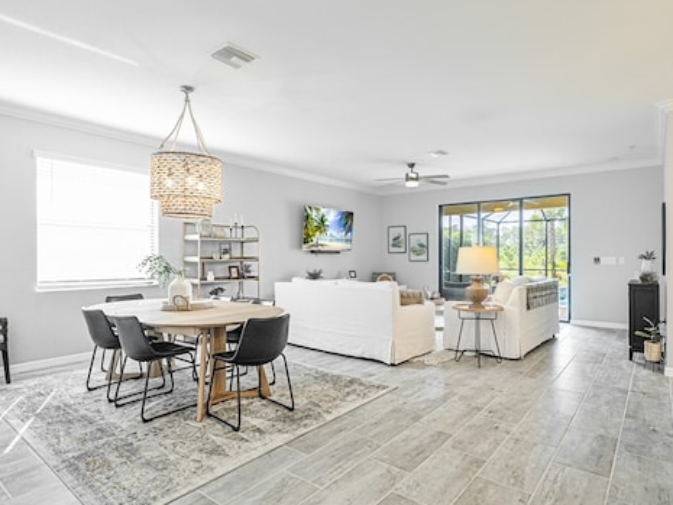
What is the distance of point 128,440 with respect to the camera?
2.87 metres

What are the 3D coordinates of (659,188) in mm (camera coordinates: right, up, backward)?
(5223, 1027, -6211)

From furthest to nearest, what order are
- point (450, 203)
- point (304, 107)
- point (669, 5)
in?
point (450, 203), point (304, 107), point (669, 5)

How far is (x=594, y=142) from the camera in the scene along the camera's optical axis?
5366 millimetres

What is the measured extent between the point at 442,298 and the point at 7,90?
24.0 ft

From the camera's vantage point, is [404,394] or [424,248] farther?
[424,248]

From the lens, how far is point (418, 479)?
7.31ft

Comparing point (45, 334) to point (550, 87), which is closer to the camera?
point (550, 87)

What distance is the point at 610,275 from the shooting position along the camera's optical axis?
6.63m

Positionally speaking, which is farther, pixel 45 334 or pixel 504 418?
pixel 45 334

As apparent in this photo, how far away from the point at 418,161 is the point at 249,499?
220 inches

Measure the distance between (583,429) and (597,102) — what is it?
3.16m

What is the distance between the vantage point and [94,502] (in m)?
2.16

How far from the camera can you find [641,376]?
389 centimetres

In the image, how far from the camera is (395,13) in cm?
259

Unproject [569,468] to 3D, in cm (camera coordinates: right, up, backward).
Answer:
(136, -125, -227)

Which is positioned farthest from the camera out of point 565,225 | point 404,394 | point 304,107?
point 565,225

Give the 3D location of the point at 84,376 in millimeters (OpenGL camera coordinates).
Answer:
(-2549, -1276, -4421)

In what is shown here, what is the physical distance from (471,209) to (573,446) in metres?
6.41

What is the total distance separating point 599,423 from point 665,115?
3281 mm

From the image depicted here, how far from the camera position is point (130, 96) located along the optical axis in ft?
13.5

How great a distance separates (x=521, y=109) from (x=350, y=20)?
95.2 inches

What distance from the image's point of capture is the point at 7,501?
2240 millimetres
